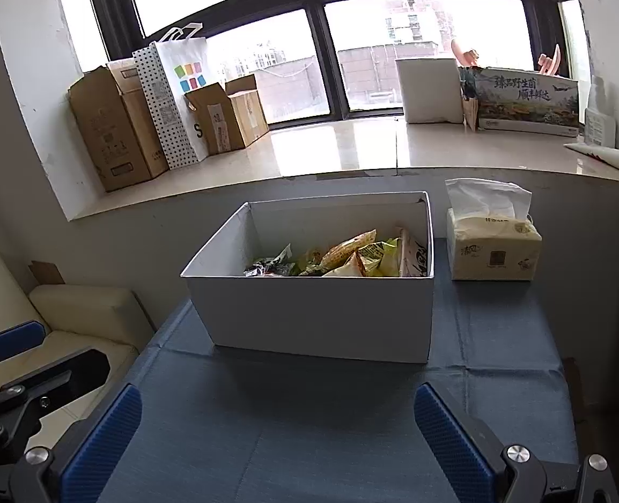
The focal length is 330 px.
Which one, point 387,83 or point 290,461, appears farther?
point 387,83

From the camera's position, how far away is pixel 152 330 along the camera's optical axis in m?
0.961

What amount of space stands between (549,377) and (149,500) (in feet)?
1.506

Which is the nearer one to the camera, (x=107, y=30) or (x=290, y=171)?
(x=290, y=171)

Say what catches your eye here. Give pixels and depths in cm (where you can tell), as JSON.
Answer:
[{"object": "tissue box", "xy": [492, 246], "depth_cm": 40.9}, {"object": "packets", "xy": [345, 254]}]

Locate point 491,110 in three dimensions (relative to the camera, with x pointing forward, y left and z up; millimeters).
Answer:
(668, -450, 355)

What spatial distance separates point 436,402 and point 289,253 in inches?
16.92

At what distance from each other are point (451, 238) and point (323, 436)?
0.323m

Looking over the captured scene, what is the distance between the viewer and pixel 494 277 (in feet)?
1.415

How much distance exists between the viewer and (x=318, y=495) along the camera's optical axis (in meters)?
0.238

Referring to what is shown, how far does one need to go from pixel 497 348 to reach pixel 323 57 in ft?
3.140

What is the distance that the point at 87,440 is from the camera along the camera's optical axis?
0.063m

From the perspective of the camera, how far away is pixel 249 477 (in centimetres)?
26.2

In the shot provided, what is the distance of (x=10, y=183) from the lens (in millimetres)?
776

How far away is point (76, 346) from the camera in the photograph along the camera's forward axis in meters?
0.889

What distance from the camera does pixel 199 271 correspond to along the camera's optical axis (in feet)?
1.350

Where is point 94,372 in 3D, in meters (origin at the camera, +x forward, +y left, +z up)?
(0.115, 0.094, -0.051)

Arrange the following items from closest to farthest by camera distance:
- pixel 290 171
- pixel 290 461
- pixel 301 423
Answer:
pixel 290 461, pixel 301 423, pixel 290 171
